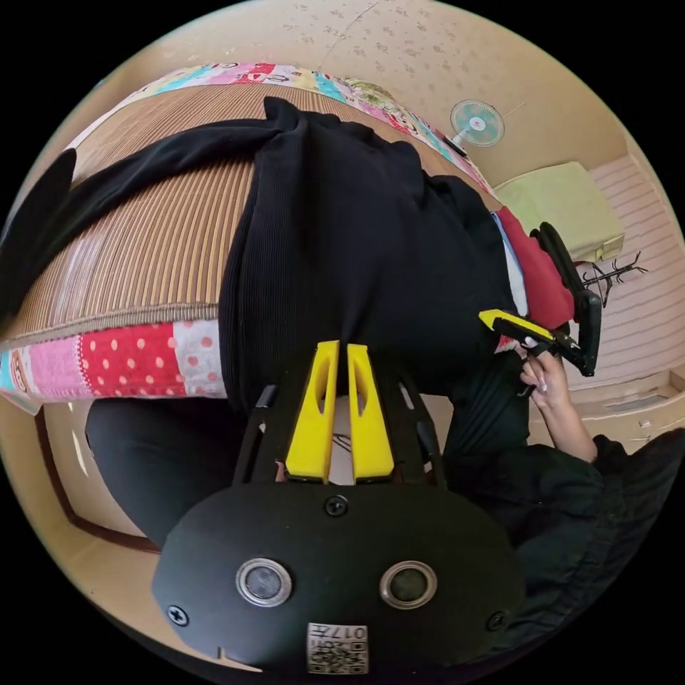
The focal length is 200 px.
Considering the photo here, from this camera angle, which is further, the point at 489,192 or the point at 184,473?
the point at 489,192

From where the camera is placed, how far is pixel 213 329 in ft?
0.494

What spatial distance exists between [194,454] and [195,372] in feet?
0.282

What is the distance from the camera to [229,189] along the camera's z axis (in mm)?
174

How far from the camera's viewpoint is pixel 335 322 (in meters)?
0.199

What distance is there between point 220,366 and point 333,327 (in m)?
0.114

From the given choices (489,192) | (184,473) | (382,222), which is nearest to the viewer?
(184,473)

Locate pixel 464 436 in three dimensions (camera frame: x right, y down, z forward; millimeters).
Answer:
(330, 247, 472)

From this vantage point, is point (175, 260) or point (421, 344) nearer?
point (175, 260)

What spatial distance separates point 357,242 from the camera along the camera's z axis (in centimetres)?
21.9

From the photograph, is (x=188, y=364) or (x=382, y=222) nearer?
(x=188, y=364)

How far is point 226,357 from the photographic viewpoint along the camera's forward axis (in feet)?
0.492

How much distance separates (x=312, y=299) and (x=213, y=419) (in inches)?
7.80

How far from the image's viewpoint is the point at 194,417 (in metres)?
0.189

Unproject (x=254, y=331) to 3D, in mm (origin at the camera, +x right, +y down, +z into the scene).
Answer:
(-77, -14, 157)

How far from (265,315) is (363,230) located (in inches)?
6.42

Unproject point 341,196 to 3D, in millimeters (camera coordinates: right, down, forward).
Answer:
(-7, -198, 220)

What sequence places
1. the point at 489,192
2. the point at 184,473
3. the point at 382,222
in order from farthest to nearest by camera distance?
the point at 489,192 → the point at 382,222 → the point at 184,473

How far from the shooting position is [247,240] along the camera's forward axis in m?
0.153

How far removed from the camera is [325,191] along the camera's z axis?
208 millimetres

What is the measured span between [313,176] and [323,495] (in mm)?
301

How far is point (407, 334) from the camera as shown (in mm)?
250

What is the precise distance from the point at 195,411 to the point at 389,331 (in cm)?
25.9
